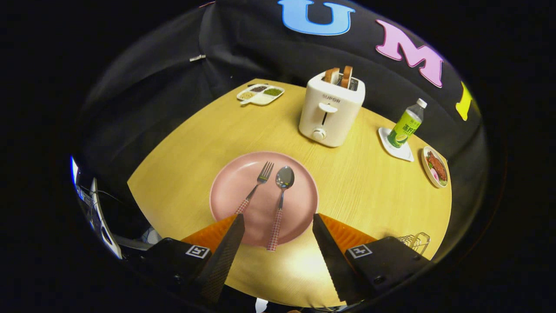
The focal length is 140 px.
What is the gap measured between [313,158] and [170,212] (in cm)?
37.5

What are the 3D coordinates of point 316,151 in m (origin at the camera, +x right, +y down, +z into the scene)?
(0.086, -0.031, 0.349)

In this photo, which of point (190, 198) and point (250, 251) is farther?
point (190, 198)

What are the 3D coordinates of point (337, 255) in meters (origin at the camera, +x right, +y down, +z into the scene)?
(0.038, 0.073, 0.072)

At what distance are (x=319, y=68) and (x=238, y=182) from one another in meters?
0.628

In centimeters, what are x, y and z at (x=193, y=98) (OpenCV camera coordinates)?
(-55.7, -46.1, 69.0)

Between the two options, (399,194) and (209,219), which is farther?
(399,194)

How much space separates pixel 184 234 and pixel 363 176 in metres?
0.435

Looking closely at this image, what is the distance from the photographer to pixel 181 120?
27.81 inches

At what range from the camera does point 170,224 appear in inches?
8.36

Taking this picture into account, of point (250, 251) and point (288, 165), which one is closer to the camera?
point (250, 251)

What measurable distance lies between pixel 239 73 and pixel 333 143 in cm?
77.1

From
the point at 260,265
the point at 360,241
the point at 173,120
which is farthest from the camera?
the point at 173,120

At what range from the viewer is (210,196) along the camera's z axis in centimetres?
23.5

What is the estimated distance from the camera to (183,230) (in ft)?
0.691

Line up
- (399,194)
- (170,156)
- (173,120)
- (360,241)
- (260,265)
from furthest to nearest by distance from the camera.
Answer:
(173,120) > (170,156) > (399,194) > (260,265) > (360,241)

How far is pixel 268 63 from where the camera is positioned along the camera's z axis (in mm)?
566

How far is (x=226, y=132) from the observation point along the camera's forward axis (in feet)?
1.243

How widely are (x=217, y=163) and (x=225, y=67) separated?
2.559 feet

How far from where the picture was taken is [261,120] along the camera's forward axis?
0.417 meters

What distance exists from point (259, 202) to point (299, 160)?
0.144 meters

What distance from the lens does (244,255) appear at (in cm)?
19.9

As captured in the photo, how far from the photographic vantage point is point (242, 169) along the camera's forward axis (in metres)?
0.293
